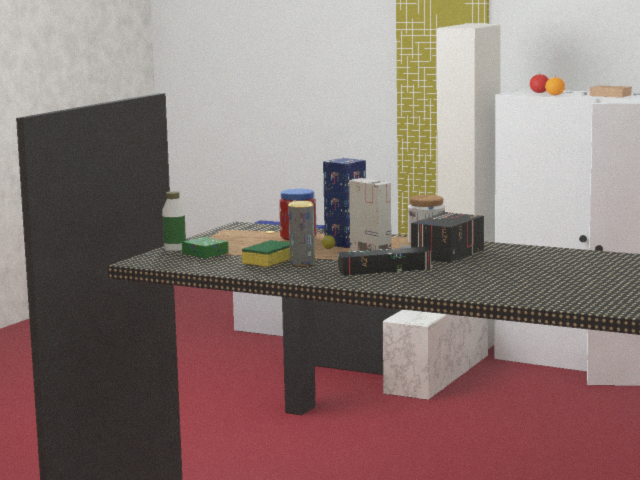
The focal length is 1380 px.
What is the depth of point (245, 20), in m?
6.160
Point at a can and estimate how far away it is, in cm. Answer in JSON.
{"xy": [301, 233], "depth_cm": 290.0}
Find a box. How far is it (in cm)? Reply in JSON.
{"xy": [449, 235], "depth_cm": 291.3}
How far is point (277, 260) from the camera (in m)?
2.943
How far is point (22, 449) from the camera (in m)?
4.291
